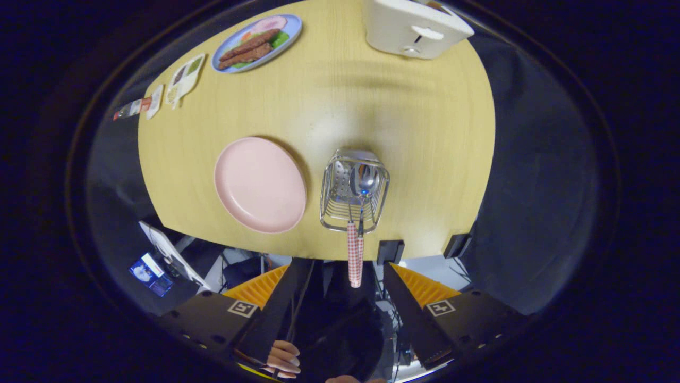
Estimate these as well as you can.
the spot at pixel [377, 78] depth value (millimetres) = 198
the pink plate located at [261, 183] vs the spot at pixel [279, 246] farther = spot at pixel [279, 246]
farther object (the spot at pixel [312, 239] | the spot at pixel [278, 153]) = spot at pixel [312, 239]
